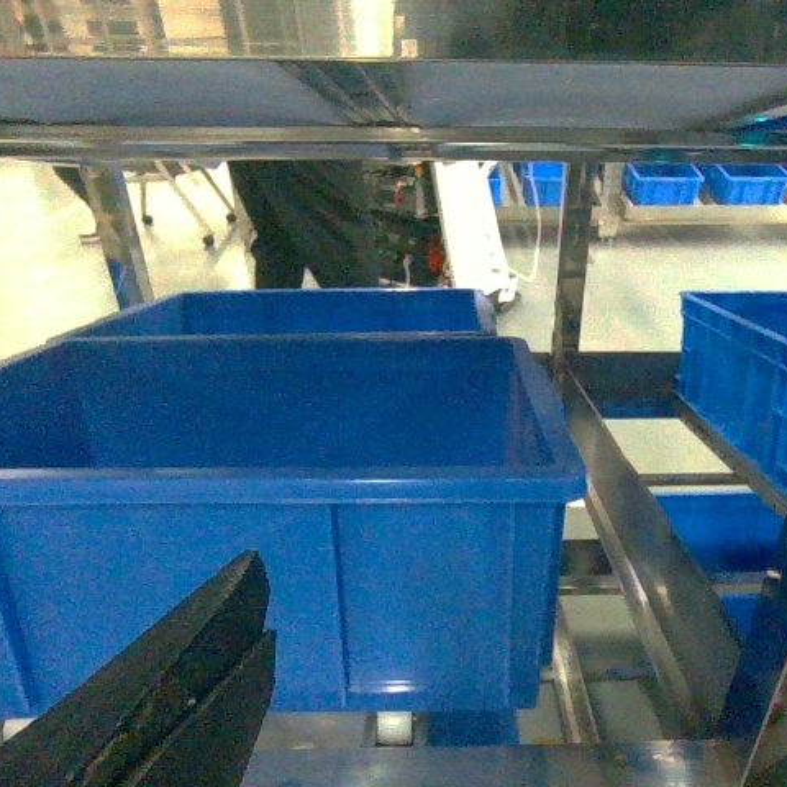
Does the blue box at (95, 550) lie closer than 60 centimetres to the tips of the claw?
Yes
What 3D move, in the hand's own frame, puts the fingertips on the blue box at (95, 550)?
22.1 centimetres to the left; 18.1 centimetres down; 20.0 centimetres forward
